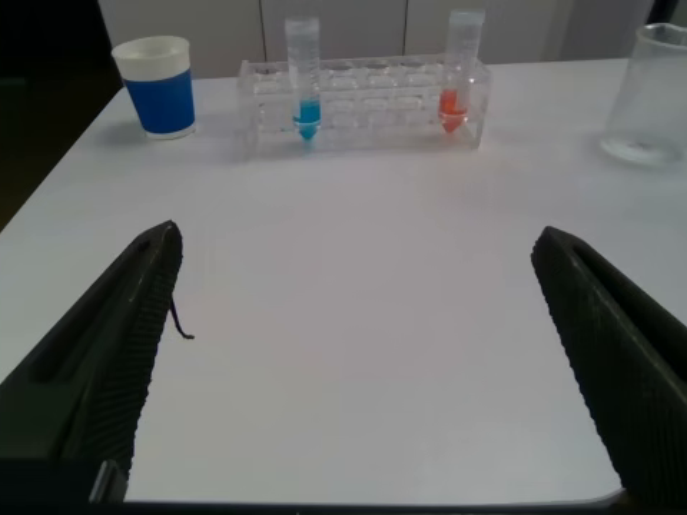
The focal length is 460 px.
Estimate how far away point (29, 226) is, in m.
0.394
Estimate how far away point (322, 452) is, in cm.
23.2
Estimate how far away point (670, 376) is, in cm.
7.2
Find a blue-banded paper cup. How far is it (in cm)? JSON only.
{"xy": [152, 57], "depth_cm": 44.1}
